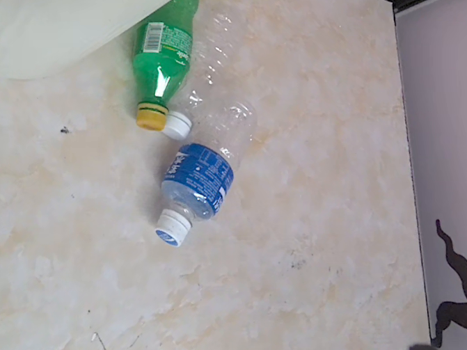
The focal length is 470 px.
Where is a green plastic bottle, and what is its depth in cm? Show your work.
Position in the image: (162, 59)
Endpoints: (135, 53), (189, 62)
Size in the image = sqrt((189 - 135)^2 + (62 - 53)^2) = 55 px
Real size ≈ 5.7 cm
Distance = focal length * real size / size in the image = 470 * 5.7 / 55 = 48.7 cm
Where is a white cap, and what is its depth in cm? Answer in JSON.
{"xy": [171, 227], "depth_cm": 44.6}
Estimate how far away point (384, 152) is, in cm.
71.8
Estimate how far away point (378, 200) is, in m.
0.686
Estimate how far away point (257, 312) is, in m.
0.531
